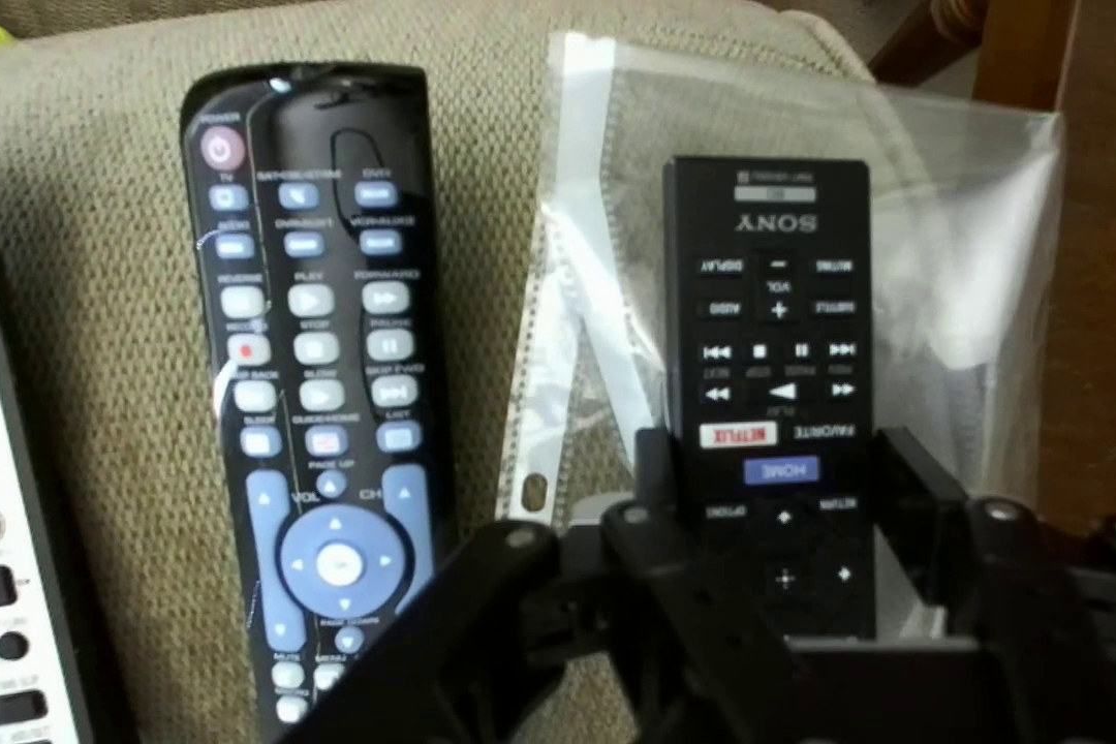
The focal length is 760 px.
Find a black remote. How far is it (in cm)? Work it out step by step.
Location: (306, 132)
Endpoints: (215, 407), (445, 389)
Size in the image = sqrt((445 - 215)^2 + (407 - 389)^2) = 231 px
Real size: about 4.7 cm
Depth = focal length * real size / size in the image = 760 * 4.7 / 231 = 15.5 cm
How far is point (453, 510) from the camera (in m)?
0.17
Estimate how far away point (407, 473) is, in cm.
15.9
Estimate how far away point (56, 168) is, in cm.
19.6
